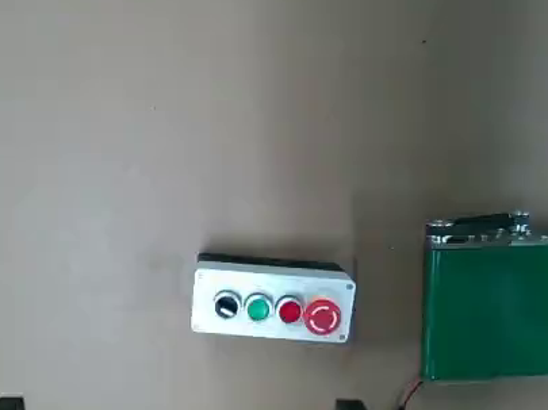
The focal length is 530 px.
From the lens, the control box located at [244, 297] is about 55.3 cm away.
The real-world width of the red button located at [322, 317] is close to 3.6 cm.
